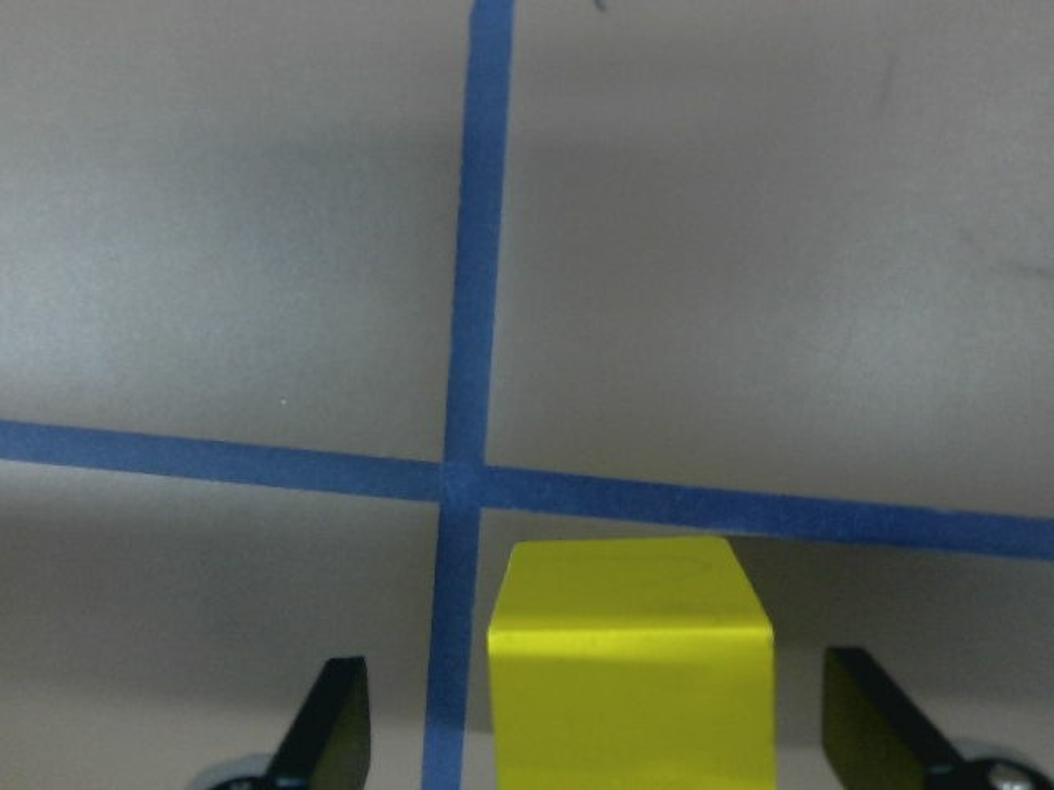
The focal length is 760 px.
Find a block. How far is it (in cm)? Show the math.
Location: (631, 645)
Edges: (490, 667), (771, 662)
Size in the image = sqrt((771 - 490)^2 + (667 - 662)^2) = 281 px
Actual size ≈ 4.6 cm
Distance from the camera = focal length * actual size / size in the image = 760 * 4.6 / 281 = 12.4 cm
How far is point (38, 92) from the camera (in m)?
0.183
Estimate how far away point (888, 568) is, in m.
0.181
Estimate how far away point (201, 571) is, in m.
0.194
